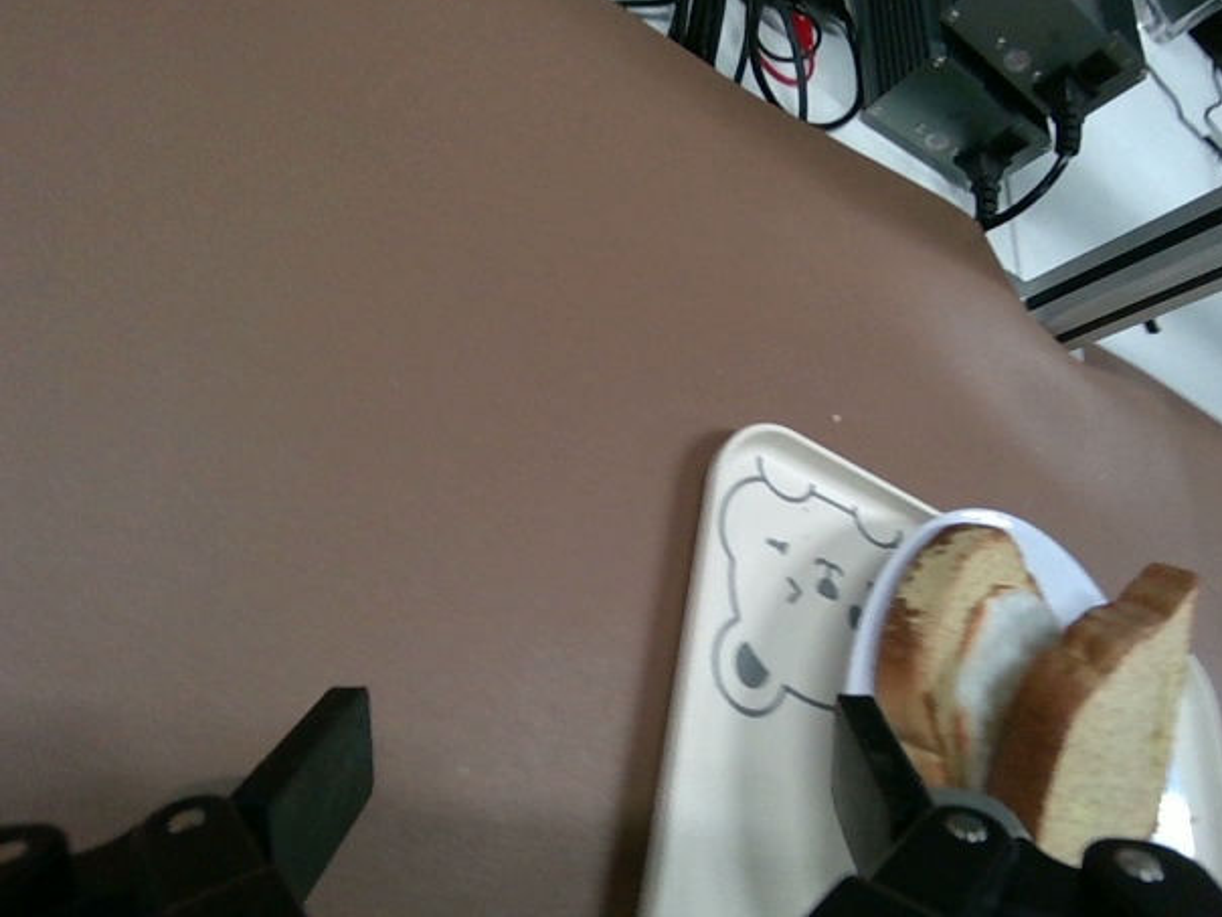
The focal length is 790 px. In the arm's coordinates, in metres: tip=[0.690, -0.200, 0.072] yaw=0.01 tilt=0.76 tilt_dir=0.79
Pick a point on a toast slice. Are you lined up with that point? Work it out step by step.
Toast slice: at (1085, 745)
Going straight down, the gripper lands at: (467, 751)
Gap right in the image: about 0.173 m
Gap up in the image: about -0.001 m
Image right, in the arm's axes = (cos(yaw), sin(yaw)) = (cos(0.01), sin(0.01)) = (1.000, 0.010)
Image up, in the arm's axes = (-sin(yaw), cos(yaw)) = (-0.010, 1.000)
Move = gap right * image right + gap up * image up = 0.173 * (1.000, 0.010) + (-0.001) * (-0.010, 1.000) = (0.173, 0.001) m
Goal = tip + move = (0.690, -0.200) + (0.173, 0.001) = (0.863, -0.199) m
Length of the move = sqrt(0.173^2 + 0.001^2) = 0.173 m
Lined up (within 0.02 m)? 0.173 >= 0.02, so no
